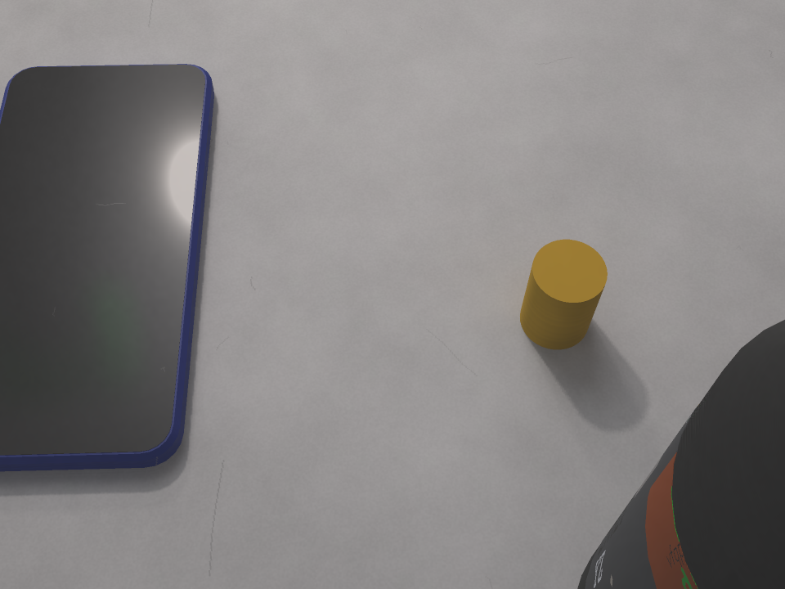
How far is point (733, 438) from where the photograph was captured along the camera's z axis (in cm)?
13.5

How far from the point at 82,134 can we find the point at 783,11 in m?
0.253

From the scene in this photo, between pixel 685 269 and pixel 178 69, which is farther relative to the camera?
pixel 178 69

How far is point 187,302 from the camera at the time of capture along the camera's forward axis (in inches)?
10.62

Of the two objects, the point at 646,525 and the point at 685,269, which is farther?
the point at 685,269

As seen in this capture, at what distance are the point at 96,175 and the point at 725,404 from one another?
216mm

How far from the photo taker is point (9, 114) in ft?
1.000

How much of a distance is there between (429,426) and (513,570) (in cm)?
4.5

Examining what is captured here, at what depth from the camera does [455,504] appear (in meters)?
0.247

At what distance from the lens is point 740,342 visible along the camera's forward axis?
0.273m

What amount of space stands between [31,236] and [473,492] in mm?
151

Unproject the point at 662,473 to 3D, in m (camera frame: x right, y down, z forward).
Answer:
(0.047, 0.031, 0.163)

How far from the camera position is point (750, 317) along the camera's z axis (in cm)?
27.7

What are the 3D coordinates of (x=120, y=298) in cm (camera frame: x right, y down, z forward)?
(-7.9, 0.1, 26.9)

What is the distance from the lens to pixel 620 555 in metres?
0.186

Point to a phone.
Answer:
(99, 261)

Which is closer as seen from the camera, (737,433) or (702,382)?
(737,433)

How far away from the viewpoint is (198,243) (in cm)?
28.3
